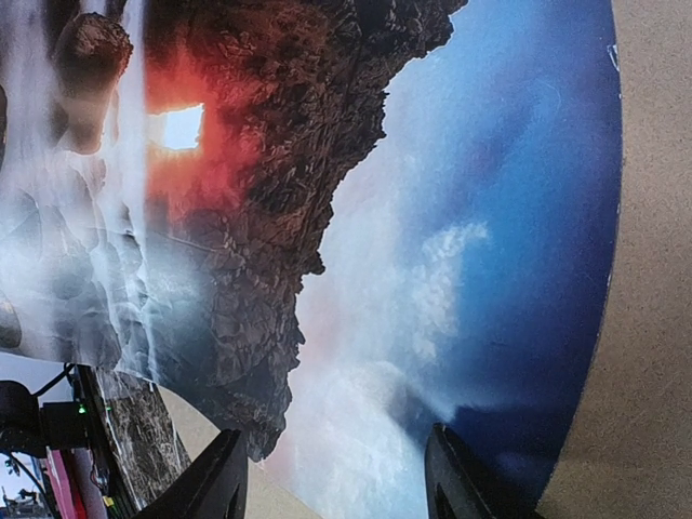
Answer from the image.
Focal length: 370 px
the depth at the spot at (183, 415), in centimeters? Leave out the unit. 19.4
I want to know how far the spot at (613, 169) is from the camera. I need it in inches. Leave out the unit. 2.8
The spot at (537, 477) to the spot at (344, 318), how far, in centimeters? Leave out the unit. 7.8
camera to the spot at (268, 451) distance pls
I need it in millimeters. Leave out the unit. 143
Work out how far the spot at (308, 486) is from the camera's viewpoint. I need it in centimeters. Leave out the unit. 12.7
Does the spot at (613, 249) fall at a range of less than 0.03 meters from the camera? No.
